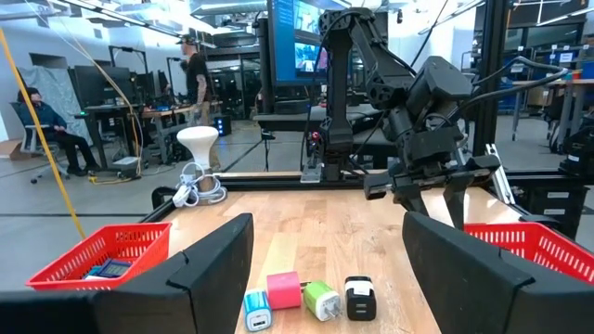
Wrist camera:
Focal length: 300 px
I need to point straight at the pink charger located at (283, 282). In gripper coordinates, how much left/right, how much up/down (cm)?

3.1 left, 20.1 down

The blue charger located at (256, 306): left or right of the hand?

left

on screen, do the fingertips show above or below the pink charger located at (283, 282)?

above

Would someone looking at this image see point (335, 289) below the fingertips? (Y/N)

Y

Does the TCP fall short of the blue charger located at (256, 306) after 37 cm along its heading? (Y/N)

N

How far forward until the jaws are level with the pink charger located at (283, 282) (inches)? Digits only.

8.0

